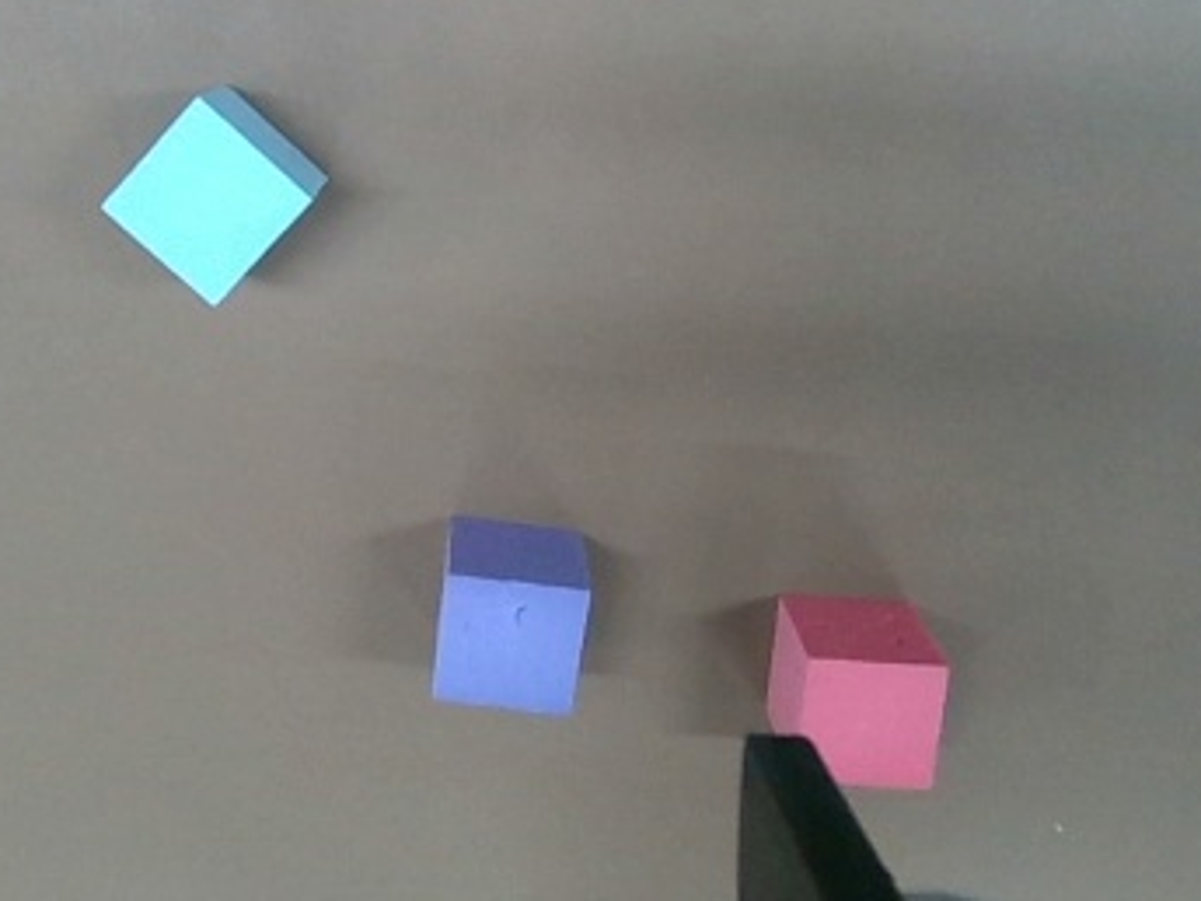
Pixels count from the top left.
How wide do my fingers need to spread to hold the purple cube at pixel x=521, y=584, in cm? No need to be exact. Number only. Answer: 6
How far do you reckon the light blue block at pixel x=218, y=190 is from the purple cube at pixel x=521, y=584, in cm? No need to be exact. Number only. Answer: 21
